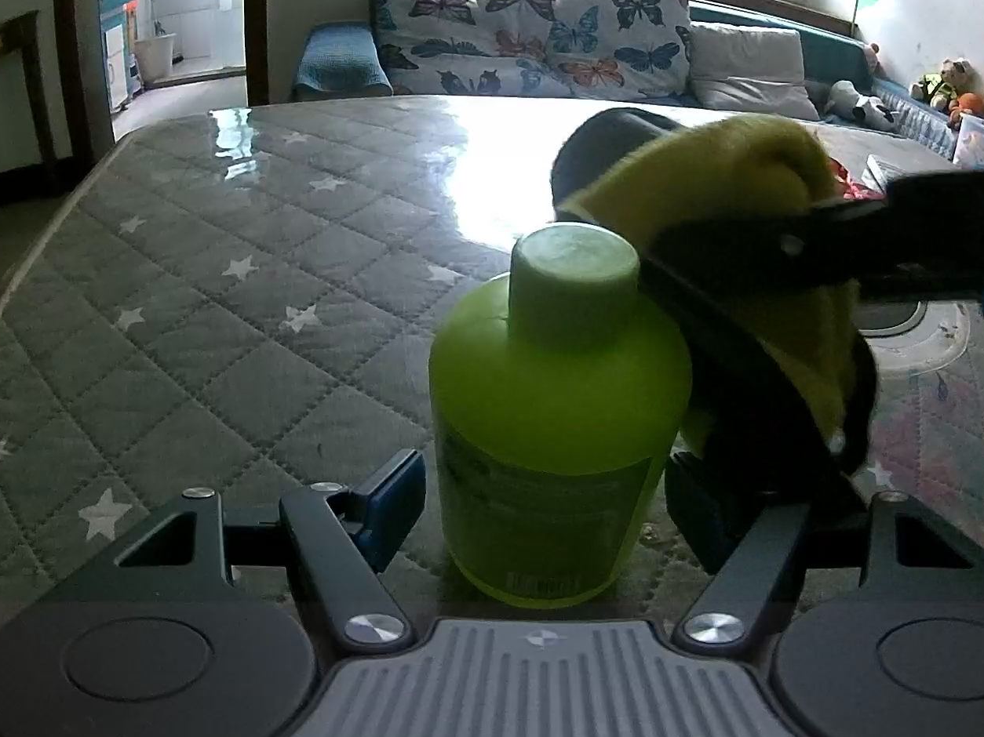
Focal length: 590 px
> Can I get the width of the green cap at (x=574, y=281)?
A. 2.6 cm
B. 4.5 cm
A.
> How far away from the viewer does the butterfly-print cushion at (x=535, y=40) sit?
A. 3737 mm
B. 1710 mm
B.
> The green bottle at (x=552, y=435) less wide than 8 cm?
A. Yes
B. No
A.
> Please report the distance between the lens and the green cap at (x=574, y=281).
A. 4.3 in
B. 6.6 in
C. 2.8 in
A.
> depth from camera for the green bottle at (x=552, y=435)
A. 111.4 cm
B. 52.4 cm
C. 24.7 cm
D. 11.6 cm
D.
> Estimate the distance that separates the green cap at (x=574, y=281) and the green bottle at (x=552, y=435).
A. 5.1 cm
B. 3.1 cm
B.
